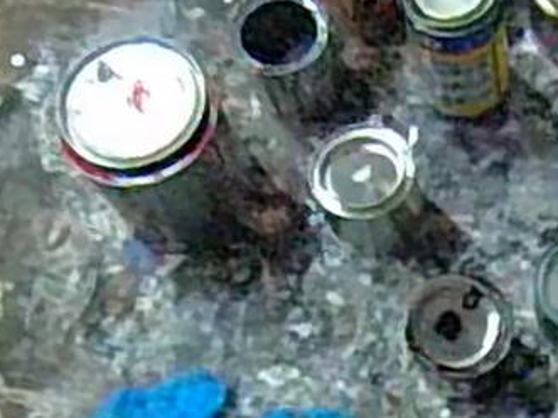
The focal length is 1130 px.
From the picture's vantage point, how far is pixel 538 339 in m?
0.799

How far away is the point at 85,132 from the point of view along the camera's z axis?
78.1 centimetres

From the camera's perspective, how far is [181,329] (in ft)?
2.814

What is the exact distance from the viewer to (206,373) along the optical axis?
82.8 cm

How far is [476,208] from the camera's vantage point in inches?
33.62

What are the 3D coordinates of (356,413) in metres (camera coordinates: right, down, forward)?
(0.055, 0.146, 0.809)

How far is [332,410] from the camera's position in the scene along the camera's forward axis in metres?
0.812

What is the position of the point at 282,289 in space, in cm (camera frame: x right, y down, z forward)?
(0.4, 5.9, 85.4)

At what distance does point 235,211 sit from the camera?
878 millimetres

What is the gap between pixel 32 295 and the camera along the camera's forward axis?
89.1 cm

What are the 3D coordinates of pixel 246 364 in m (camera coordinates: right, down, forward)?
(-0.022, 0.113, 0.837)

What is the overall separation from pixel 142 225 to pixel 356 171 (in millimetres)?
180

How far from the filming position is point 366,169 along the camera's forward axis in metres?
0.804

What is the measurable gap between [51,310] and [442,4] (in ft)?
1.199
